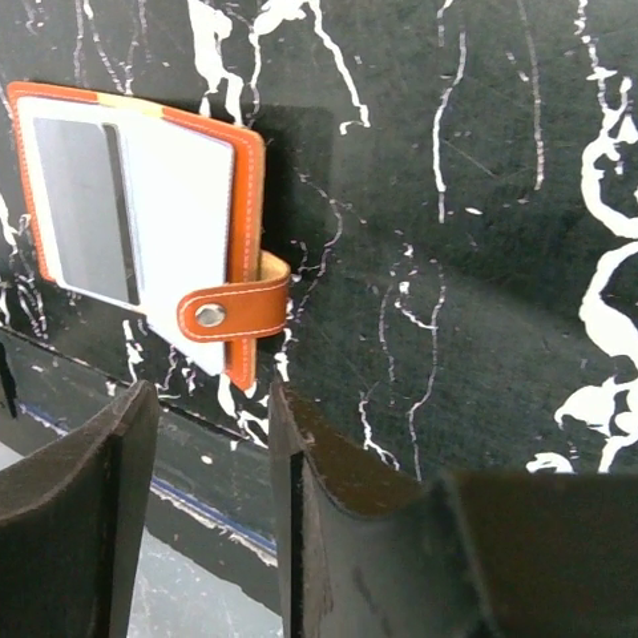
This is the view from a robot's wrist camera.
1. If the card holder at [141, 173] were slid sideways to the nearer side edge of the photo, which edge would it reach, left or right?
(A) right
(B) left
B
2. If the robot kept only the left half of the image, would the card holder at [141, 173] still be visible?
(A) yes
(B) no
A
